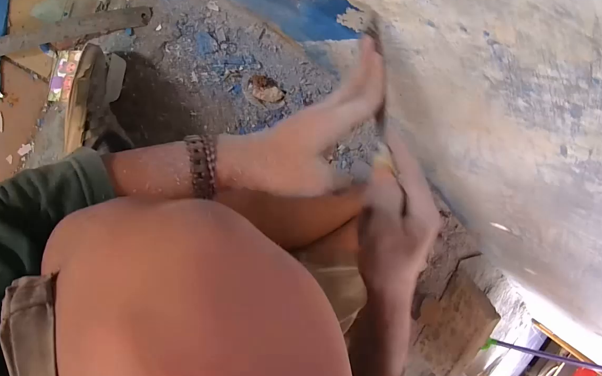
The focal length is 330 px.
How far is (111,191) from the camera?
18.9 cm

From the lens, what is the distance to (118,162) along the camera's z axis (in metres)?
0.20

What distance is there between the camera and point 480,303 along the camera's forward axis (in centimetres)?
79.9

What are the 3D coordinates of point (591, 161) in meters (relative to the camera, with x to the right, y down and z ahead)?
(0.249, -0.032, 0.194)

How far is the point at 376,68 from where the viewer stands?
9.90 inches

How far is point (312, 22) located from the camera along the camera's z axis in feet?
1.09

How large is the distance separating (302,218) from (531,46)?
317mm

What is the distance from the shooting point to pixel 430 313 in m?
0.92

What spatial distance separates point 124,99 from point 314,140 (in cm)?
28.4

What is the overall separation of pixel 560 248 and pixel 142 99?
67.7 centimetres

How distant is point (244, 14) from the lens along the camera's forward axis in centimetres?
39.1

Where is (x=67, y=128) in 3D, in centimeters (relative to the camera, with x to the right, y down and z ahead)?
(-24.9, -7.1, 27.8)

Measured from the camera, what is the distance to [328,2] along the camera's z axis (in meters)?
0.27

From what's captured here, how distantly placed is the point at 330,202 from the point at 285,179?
18.0cm

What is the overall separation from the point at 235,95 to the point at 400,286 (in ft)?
1.09

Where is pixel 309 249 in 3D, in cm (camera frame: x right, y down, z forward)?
(1.2, 8.4, 43.7)

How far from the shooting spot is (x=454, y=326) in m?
0.83

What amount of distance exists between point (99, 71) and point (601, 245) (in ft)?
2.16
